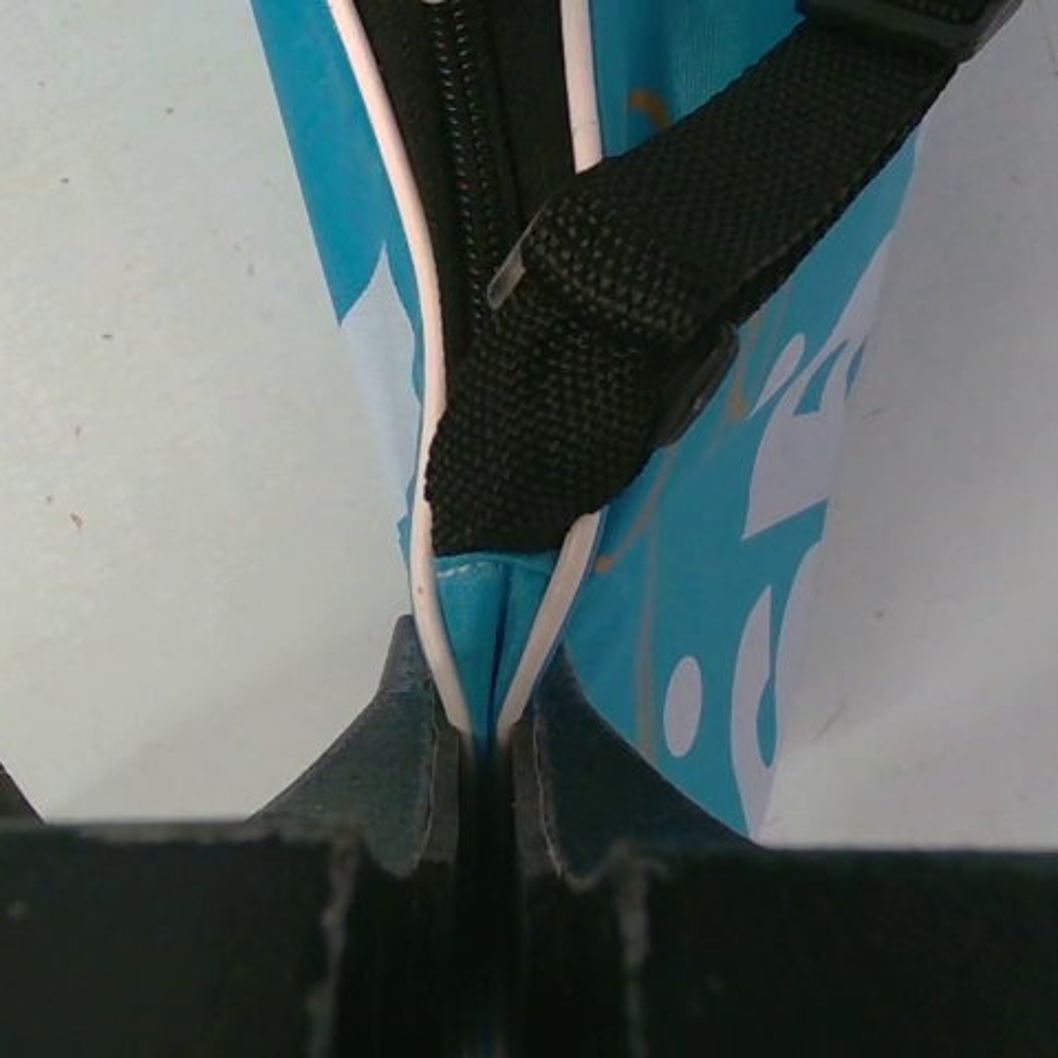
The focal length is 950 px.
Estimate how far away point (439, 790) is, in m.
0.08
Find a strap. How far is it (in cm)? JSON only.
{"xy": [668, 236], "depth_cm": 9.2}
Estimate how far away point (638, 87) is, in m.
0.13
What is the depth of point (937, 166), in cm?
30.3
